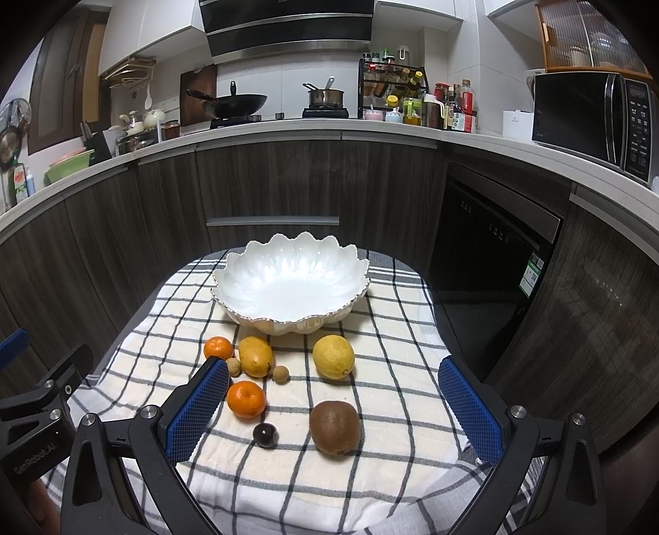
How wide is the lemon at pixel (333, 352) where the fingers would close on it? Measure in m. 0.052
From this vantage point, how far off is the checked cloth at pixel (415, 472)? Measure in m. 0.213
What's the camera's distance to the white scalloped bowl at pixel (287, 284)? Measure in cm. 50.4
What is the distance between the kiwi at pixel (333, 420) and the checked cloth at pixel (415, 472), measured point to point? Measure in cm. 11.7
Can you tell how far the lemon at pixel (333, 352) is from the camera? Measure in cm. 31.2
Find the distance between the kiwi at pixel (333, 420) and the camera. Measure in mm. 231
